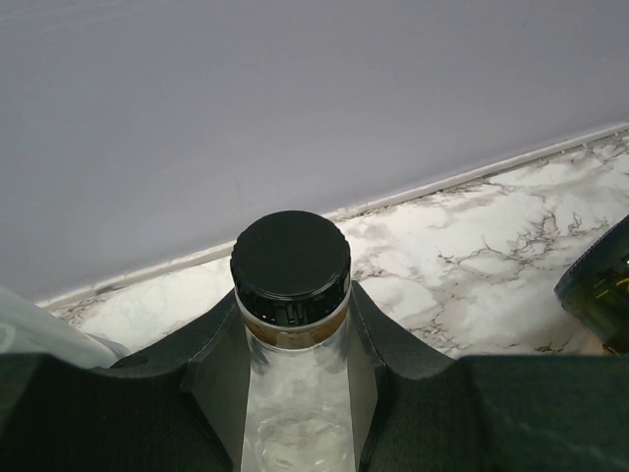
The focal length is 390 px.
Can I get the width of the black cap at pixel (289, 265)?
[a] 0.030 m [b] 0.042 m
[a]
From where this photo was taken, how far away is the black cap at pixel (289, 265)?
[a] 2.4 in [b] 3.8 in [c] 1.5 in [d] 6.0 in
[b]
